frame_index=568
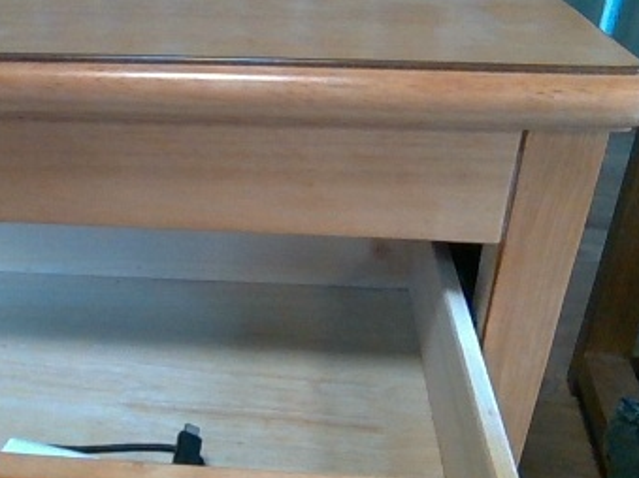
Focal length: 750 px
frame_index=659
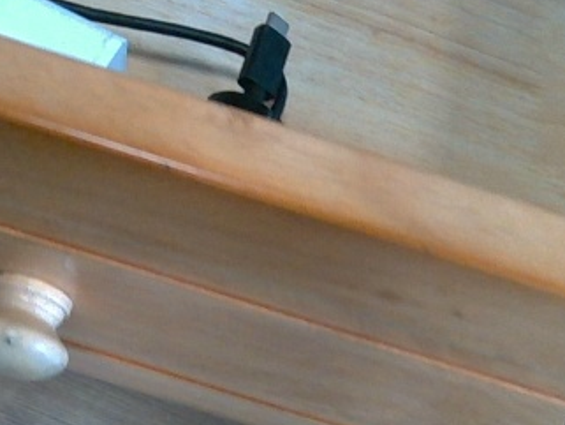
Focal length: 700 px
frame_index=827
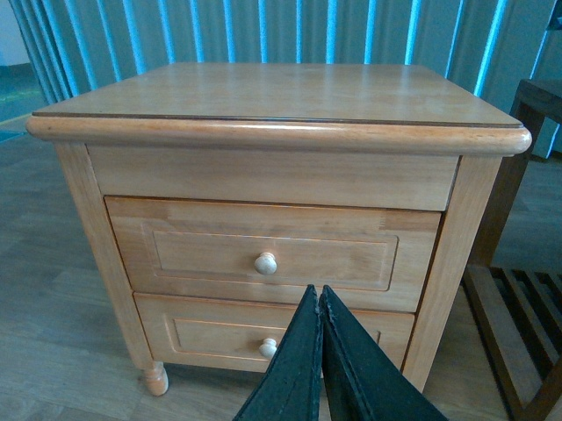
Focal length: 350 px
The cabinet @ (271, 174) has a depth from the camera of 34.9 centimetres.
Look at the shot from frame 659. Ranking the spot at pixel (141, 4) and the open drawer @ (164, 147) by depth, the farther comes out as the spot at pixel (141, 4).
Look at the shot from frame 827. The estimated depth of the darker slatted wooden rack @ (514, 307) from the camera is 72.1 centimetres.
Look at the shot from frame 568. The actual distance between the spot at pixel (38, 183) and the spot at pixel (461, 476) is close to 24.6 centimetres.
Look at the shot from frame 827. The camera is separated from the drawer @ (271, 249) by 40.2 centimetres.
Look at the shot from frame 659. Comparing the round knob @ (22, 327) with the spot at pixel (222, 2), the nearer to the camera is the round knob @ (22, 327).
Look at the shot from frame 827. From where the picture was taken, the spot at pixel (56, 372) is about 65.1 centimetres away.
